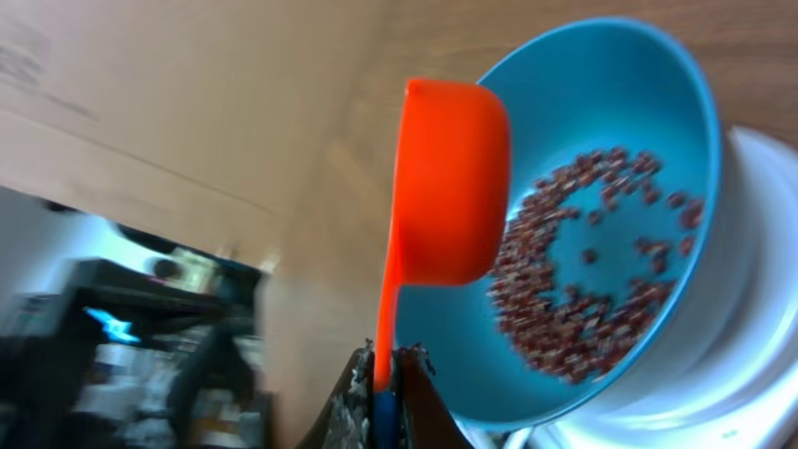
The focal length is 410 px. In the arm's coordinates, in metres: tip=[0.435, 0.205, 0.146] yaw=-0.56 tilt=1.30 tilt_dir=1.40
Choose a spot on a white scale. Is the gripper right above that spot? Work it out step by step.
White scale: at (727, 407)
Where the gripper would land: (549, 409)
Error right in the image: about 0.023 m
Error up in the image: about 0.006 m
Image right, in the arm's axes = (cos(yaw), sin(yaw)) = (cos(-0.56), sin(-0.56)) = (0.847, -0.531)
Image up, in the arm's axes = (-sin(yaw), cos(yaw)) = (0.531, 0.847)
Move = error right * image right + error up * image up = 0.023 * (0.847, -0.531) + 0.006 * (0.531, 0.847) = (0.023, -0.007) m
Goal = tip + move = (0.435, 0.205) + (0.023, -0.007) = (0.458, 0.198) m
Length of the move = sqrt(0.023^2 + (-0.007)^2) = 0.024 m
Lined up (within 0.02 m)? 0.024 >= 0.02, so no
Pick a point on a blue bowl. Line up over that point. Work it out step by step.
Blue bowl: at (600, 87)
Where the gripper would land: (549, 409)
Error right in the image: about 0.046 m
Error up in the image: about 0.132 m
Image right, in the arm's axes = (cos(yaw), sin(yaw)) = (cos(-0.56), sin(-0.56)) = (0.847, -0.531)
Image up, in the arm's axes = (-sin(yaw), cos(yaw)) = (0.531, 0.847)
Move = error right * image right + error up * image up = 0.046 * (0.847, -0.531) + 0.132 * (0.531, 0.847) = (0.109, 0.087) m
Goal = tip + move = (0.435, 0.205) + (0.109, 0.087) = (0.544, 0.292) m
Length of the move = sqrt(0.109^2 + 0.087^2) = 0.139 m
Lined up before the move (within 0.02 m)? 0.139 >= 0.02, so no
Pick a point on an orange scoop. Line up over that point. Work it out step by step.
Orange scoop: at (453, 154)
Where the gripper would land: (549, 409)
Error right in the image: about 0.033 m (measured in the arm's xy plane; from this camera angle, the point appears left of the landing spot)
Error up in the image: about 0.040 m
Image right, in the arm's axes = (cos(yaw), sin(yaw)) = (cos(-0.56), sin(-0.56)) = (0.847, -0.531)
Image up, in the arm's axes = (-sin(yaw), cos(yaw)) = (0.531, 0.847)
Move = error right * image right + error up * image up = 0.033 * (0.847, -0.531) + 0.040 * (0.531, 0.847) = (0.049, 0.016) m
Goal = tip + move = (0.435, 0.205) + (0.049, 0.016) = (0.484, 0.221) m
Length of the move = sqrt(0.049^2 + 0.016^2) = 0.052 m
Lined up before the move (within 0.02 m)? 0.052 >= 0.02, so no
